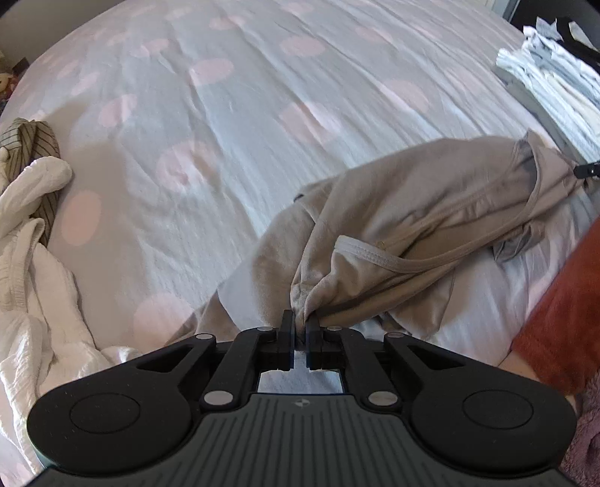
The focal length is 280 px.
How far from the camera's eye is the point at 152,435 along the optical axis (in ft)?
0.137

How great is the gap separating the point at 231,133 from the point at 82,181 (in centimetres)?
20.2

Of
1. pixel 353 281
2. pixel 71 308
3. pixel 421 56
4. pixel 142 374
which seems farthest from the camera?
pixel 421 56

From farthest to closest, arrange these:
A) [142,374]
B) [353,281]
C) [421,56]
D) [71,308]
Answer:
[421,56]
[71,308]
[353,281]
[142,374]

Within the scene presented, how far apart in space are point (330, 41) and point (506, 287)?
428 millimetres

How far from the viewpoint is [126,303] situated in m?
0.218

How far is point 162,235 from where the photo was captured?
0.792 ft

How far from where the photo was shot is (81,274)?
225 mm

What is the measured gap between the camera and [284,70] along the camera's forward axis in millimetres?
321

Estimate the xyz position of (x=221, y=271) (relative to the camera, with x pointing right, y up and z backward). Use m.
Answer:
(-0.069, -0.018, -0.231)

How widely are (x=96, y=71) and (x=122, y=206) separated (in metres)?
0.373

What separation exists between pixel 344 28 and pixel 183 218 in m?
0.423

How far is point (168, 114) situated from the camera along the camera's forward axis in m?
0.294

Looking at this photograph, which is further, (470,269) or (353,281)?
(470,269)

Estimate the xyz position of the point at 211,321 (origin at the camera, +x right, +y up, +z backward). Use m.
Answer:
(-0.069, -0.055, -0.202)

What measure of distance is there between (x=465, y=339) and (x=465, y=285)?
0.052 metres

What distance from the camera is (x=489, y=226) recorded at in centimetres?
20.2

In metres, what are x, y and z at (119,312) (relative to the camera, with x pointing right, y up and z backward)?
(-0.169, -0.059, -0.215)

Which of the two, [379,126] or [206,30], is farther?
[206,30]

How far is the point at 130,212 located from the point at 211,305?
0.460 ft

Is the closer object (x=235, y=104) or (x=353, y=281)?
(x=353, y=281)

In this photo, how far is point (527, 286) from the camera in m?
0.242

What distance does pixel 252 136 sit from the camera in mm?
281
